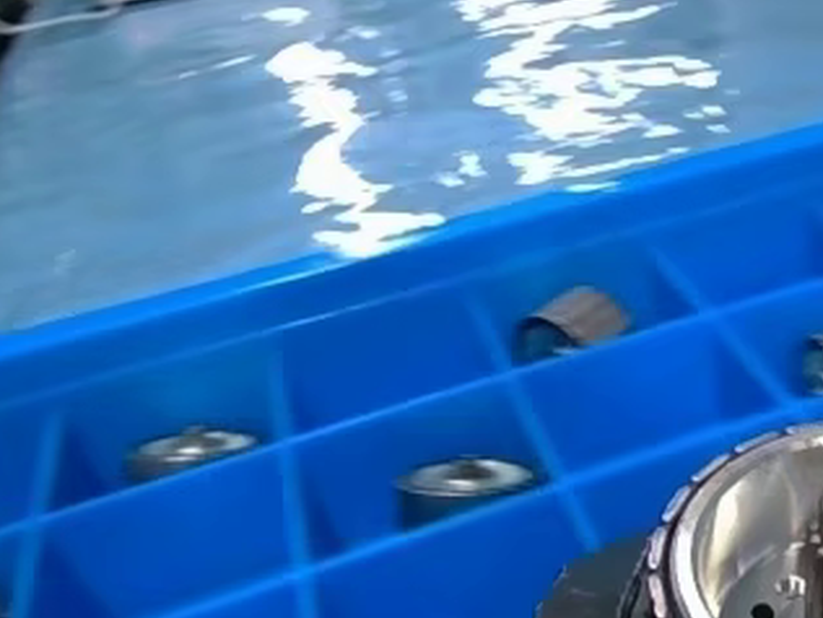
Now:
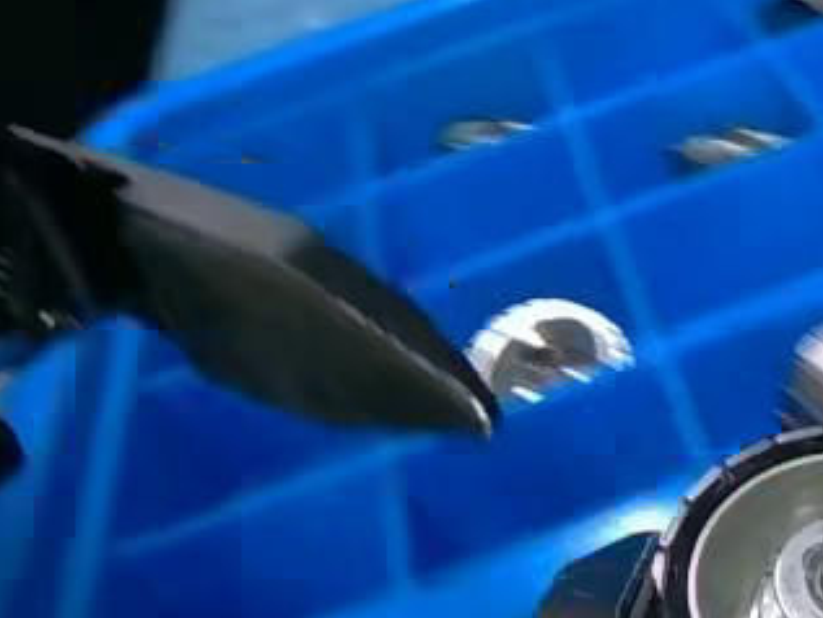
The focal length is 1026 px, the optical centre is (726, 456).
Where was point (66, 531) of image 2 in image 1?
out of view
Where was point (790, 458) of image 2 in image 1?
moved
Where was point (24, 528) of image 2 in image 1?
out of view
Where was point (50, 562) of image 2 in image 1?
out of view
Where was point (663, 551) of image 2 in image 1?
on the gripper
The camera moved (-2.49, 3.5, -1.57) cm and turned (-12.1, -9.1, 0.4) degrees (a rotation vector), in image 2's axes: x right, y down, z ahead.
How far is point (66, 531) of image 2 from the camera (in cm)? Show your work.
In image 1: out of view, so can't triangulate
Estimated depth ≈ 19.3 cm
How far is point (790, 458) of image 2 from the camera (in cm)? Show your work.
In image 1: it moved, so can't triangulate
Estimated depth ≈ 9.1 cm
